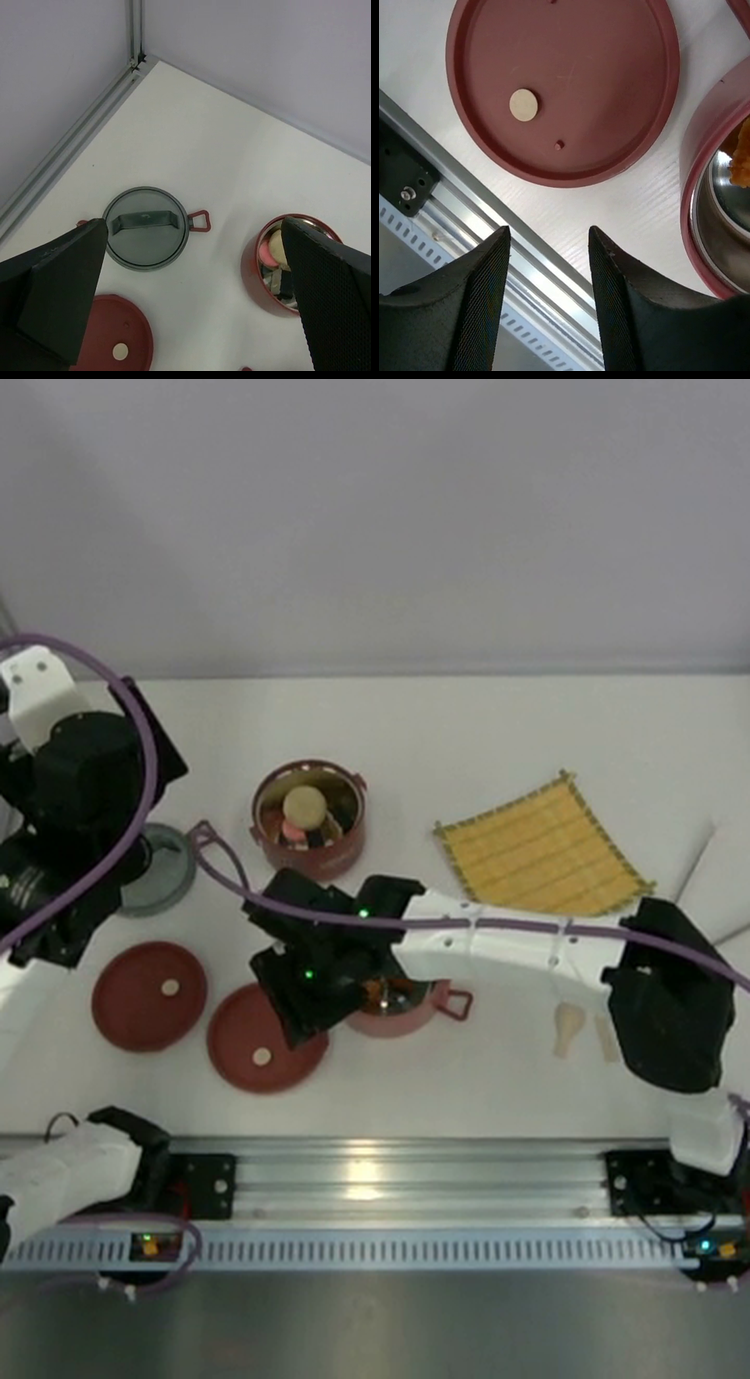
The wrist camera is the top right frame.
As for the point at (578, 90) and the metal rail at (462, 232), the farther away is the metal rail at (462, 232).
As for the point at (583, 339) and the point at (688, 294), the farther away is the point at (583, 339).
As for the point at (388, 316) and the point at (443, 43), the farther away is the point at (443, 43).
